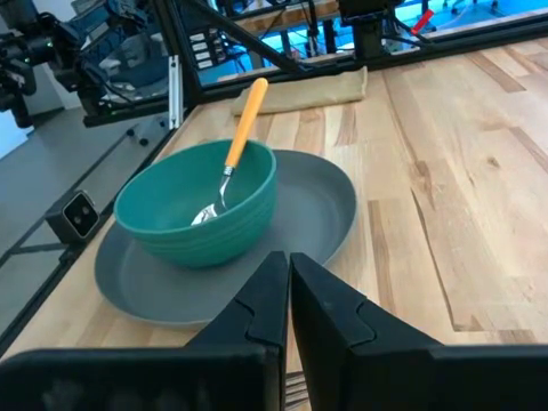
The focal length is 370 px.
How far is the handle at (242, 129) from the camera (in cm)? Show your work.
Physical size ~ 9.7 cm
Opposite edges: (227, 167), (263, 78)
Size in the image = sqrt((263 - 227)**2 + (167 - 78)**2) = 96 px
Distance from the camera = focal length * physical size / size in the image = 370 * 9.7 / 96 = 37.4 cm
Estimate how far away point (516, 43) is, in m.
0.627
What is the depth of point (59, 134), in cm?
438.9
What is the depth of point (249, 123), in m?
0.372
